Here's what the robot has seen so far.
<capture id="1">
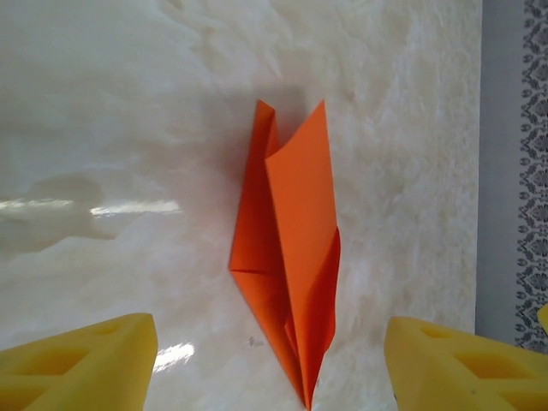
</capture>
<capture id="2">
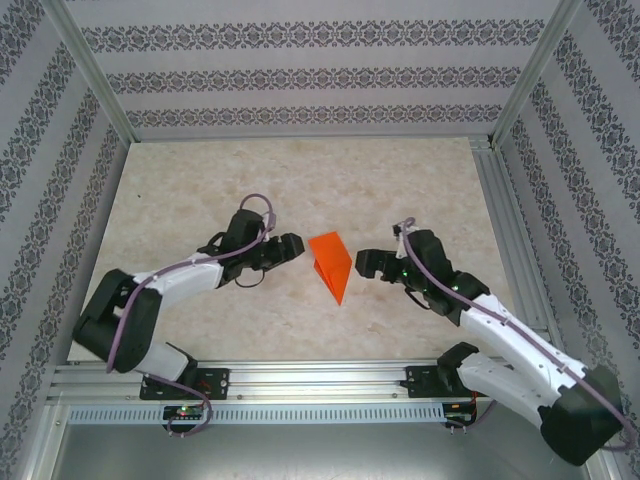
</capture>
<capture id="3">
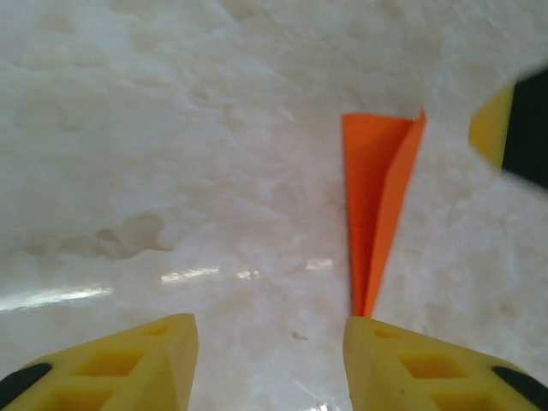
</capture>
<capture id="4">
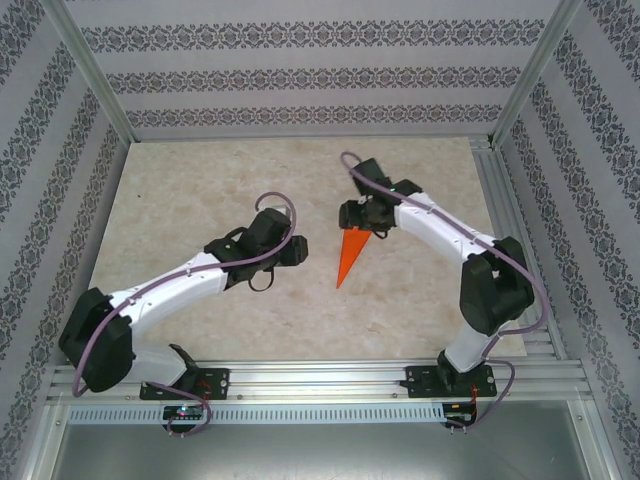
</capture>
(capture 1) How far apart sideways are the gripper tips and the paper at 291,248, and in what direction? Right 0.010 m
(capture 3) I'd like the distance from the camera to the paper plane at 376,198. Around 0.281 m
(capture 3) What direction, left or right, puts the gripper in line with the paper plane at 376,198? Right
